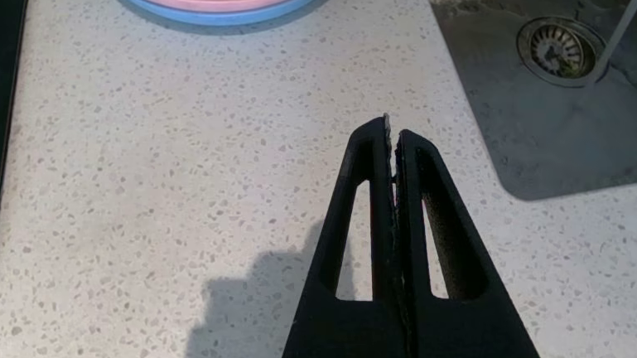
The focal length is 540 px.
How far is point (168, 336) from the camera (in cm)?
23.9
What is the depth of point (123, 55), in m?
0.322
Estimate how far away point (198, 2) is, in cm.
31.1
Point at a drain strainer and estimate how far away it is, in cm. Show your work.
Pixel: (560, 45)
Edges: (518, 33), (594, 64)
Apparent size = √((594 - 518)² + (64 - 33)²) = 82 px
Physical size ≈ 9.6 cm
Depth = focal length × physical size / apparent size = 540 × 9.6 / 82 = 63.2 cm
